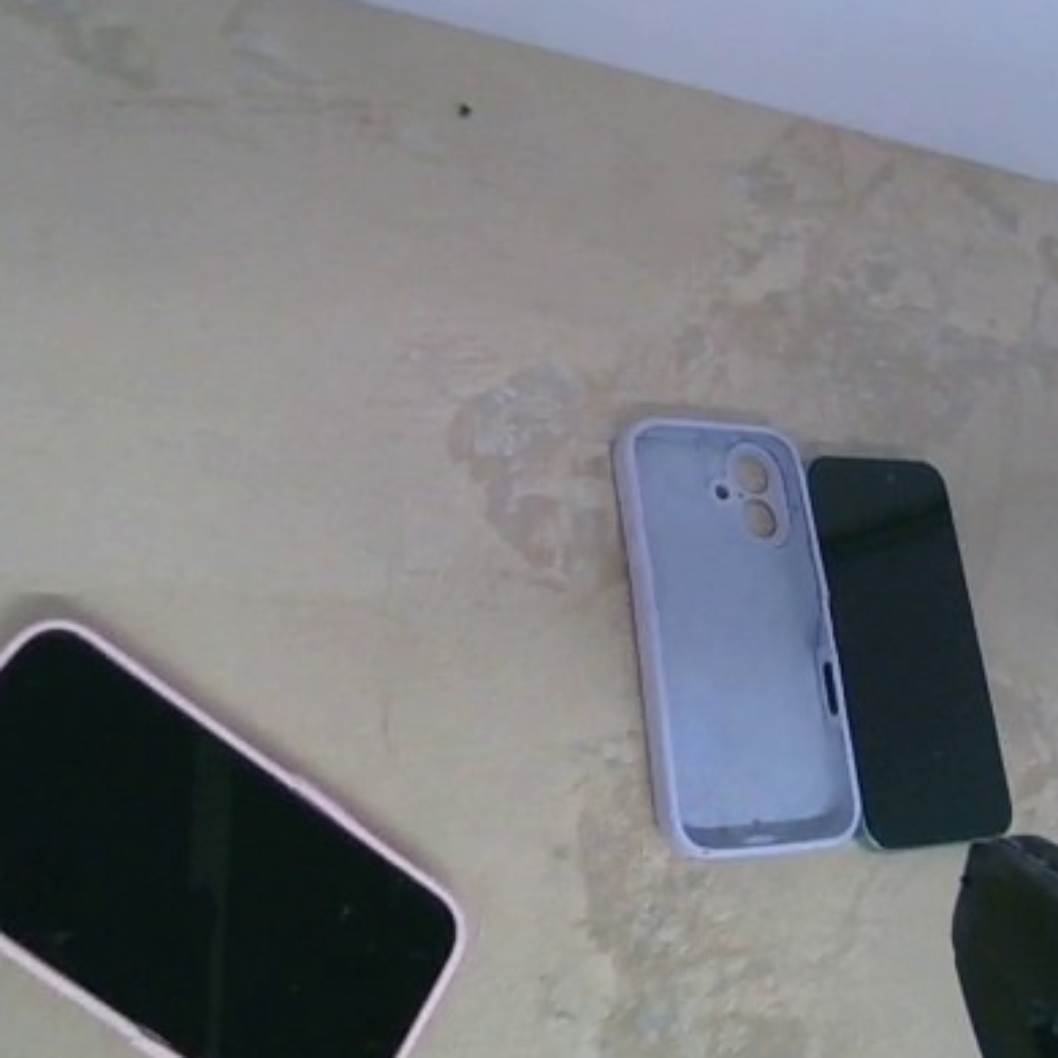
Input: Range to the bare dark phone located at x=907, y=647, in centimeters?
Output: 39.4 centimeters or so.
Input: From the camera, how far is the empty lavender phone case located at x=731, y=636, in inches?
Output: Somewhere near 14.7 inches.
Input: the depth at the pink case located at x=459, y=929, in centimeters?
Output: I'd estimate 30.0 centimeters.
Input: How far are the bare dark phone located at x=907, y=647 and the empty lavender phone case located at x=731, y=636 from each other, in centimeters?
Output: The distance is about 7.5 centimeters.
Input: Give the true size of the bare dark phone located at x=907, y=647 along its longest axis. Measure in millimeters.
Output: Maybe 144 millimeters.
